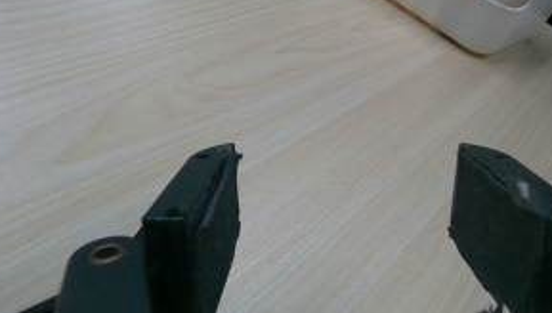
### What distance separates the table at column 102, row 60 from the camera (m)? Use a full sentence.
The camera is separated from the table at column 102, row 60 by 0.250 metres.

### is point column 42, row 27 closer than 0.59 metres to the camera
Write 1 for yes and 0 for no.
1

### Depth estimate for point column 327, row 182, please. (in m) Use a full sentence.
The distance between the lens and point column 327, row 182 is 0.218 metres.

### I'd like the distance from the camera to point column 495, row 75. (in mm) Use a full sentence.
The distance between the lens and point column 495, row 75 is 341 millimetres.

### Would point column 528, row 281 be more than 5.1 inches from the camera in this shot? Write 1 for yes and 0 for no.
0

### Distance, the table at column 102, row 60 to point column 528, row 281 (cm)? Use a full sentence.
Measured in 3D, the distance from the table at column 102, row 60 to point column 528, row 281 is 24.5 centimetres.

